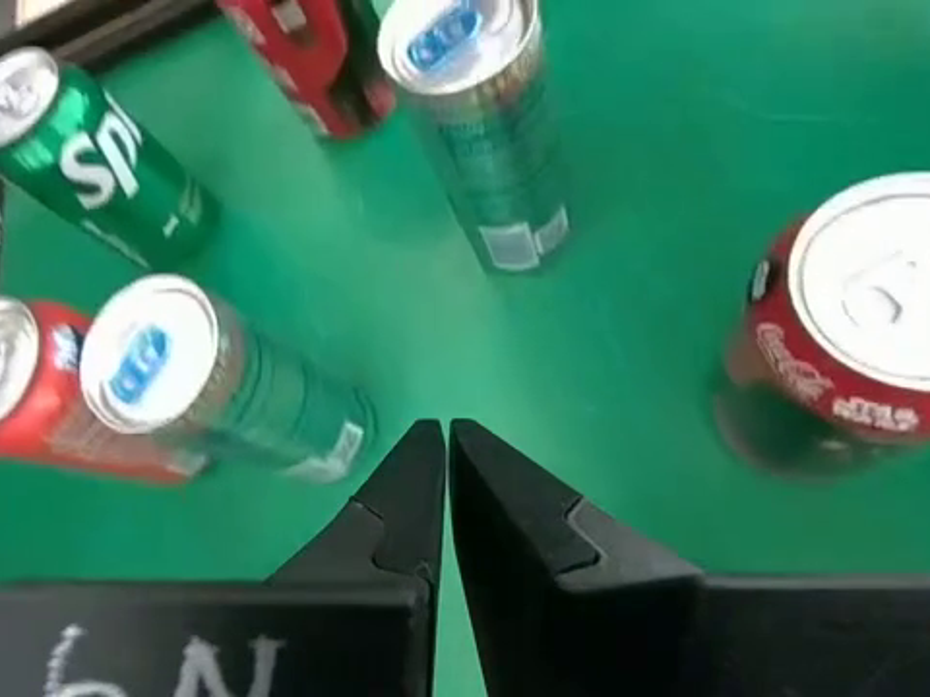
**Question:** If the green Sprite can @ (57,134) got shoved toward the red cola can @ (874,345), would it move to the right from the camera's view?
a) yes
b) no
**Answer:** a)

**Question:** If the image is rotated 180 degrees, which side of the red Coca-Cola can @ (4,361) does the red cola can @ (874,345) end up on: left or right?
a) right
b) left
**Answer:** b)

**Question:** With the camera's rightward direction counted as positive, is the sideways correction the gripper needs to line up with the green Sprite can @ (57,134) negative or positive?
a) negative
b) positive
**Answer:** a)

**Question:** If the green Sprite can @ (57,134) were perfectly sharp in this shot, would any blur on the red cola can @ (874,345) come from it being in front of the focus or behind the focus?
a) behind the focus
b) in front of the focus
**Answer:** b)

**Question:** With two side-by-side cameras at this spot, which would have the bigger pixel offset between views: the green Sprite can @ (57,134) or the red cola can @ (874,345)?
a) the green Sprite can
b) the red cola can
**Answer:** b)

